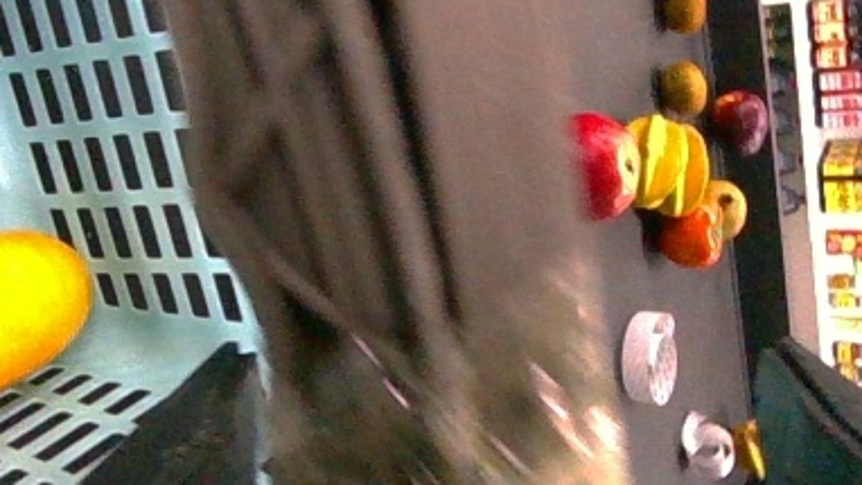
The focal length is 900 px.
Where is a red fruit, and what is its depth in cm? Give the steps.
Position in the image: (689, 240)
Edge pixels: (657, 234), (720, 234)
Size in the image = 720 − 657 = 63 px
True size ≈ 7.2 cm
Depth = focal length × true size / size in the image = 900 × 7.2 / 63 = 102.9 cm
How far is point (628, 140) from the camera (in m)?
0.787
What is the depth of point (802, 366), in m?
0.093
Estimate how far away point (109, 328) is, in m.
0.360
